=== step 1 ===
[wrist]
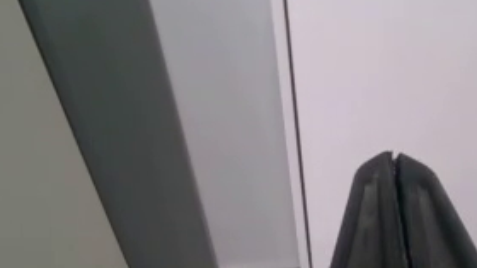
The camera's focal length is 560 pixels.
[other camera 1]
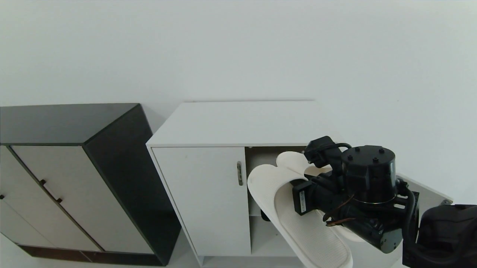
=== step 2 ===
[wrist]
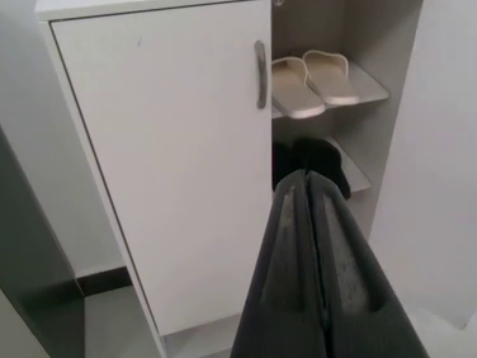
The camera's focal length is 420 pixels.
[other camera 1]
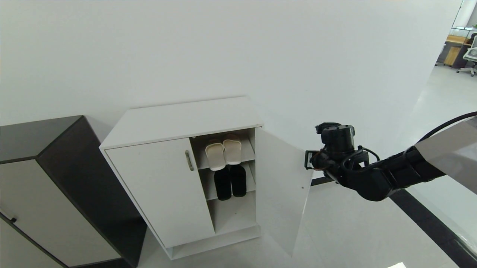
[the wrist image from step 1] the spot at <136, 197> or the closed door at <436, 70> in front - The closed door at <436, 70>.
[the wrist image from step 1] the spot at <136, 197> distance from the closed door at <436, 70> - 33.0 centimeters.
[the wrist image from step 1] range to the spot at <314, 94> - 44.6 centimeters.
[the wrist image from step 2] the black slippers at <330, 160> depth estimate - 83.3 centimeters.
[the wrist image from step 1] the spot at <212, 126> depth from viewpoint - 80.5 centimeters.
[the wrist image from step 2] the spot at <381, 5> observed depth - 65.3 centimeters.
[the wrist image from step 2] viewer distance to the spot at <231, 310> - 81.9 centimeters.
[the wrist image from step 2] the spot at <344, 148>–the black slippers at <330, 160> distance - 7.8 centimeters.
